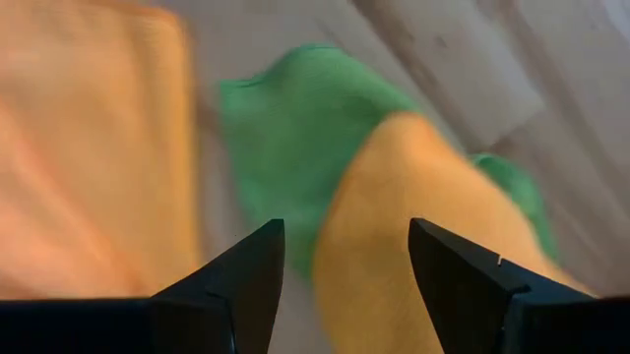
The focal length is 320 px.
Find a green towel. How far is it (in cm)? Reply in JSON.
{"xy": [302, 112], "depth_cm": 15.5}
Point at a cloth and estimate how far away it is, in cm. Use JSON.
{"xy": [99, 185], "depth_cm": 16.7}
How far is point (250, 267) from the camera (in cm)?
7.0
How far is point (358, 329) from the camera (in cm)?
13.0
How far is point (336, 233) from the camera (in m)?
0.136
